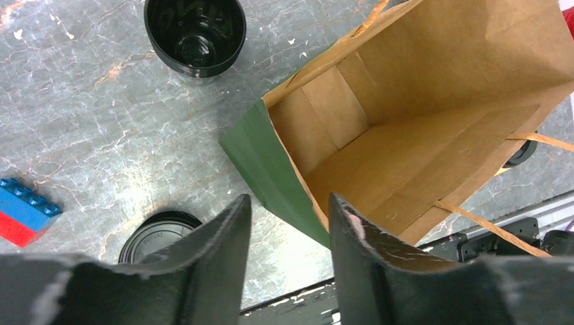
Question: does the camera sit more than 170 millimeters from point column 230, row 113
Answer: Yes

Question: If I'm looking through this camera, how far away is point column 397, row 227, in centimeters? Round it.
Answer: 18 centimeters

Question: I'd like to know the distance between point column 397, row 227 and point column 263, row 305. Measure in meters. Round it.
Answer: 0.30 meters

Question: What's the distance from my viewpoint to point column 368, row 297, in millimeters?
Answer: 65 millimeters

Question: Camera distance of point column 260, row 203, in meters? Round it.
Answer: 0.41 meters

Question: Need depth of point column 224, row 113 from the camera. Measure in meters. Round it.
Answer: 0.39 meters

